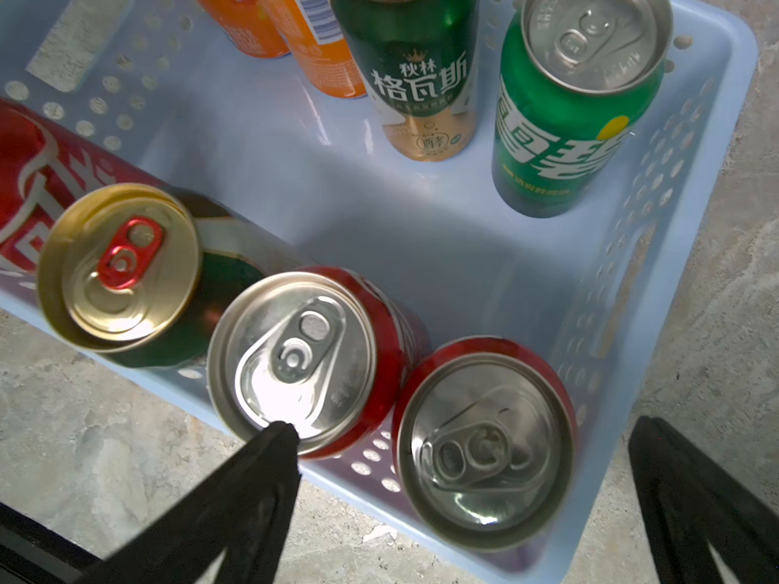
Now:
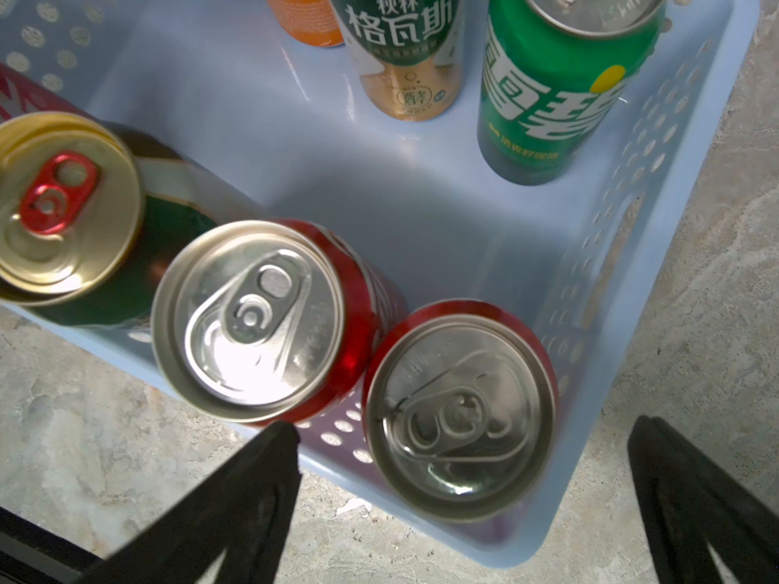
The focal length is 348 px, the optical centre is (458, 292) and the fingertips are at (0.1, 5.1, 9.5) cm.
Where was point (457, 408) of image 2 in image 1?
[481, 441]
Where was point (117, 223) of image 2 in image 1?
[179, 278]
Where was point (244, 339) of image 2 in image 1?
[288, 379]
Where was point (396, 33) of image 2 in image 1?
[416, 91]
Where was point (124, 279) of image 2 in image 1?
[183, 326]
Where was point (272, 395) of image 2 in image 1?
[312, 430]
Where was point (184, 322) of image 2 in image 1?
[234, 363]
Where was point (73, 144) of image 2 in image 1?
[142, 210]
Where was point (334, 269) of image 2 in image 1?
[365, 311]
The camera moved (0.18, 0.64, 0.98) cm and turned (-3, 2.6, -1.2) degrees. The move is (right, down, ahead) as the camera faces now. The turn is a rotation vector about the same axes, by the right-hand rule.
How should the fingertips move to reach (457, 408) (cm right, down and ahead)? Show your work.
Same point in image 1: (481, 441)
Lens distortion: small, but non-square pixels can throw off triangulation
Depth ≈ 10.9 cm
Right of the camera ≈ 0.0 cm
Down from the camera ≈ 3.4 cm
Offset = (right, down, depth) - fingertips = (0.0, 3.4, 10.9) - (0.1, 5.1, 9.5) = (-0.1, -1.7, 1.4) cm
Between the fingers? no
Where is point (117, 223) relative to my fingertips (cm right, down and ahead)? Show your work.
Same point in image 1: (179, 278)
Lens distortion: small
With the camera's turn undone = (179, 278) rotated by (3, -2.6, 1.2) degrees = (151, 253)
Shift in x = 151 - 117 = 34 px
Pixels from centre = 151 - 458 = -307 px
Depth = (focal length * move right - pixels from centre * move ahead) / shift = (348 * 0.18 - (-307) * 0.98) / 34 = (62.64 - (-300.86)) / 34 = 363.5 / 34 = 10.7 cm
Right of the camera = (x - centre x) * depth / focal length = (117 - 458) * 10.7 / 348 = -10.5 cm
Down from the camera = (y - centre y) * depth / focal length = (223 - 292) * 10.7 / 348 = -2.1 cm
Offset = (right, down, depth) - fingertips = (-10.5, -2.1, 10.7) - (0.1, 5.1, 9.5) = (-10.6, -7.2, 1.2) cm
Between the fingers? no
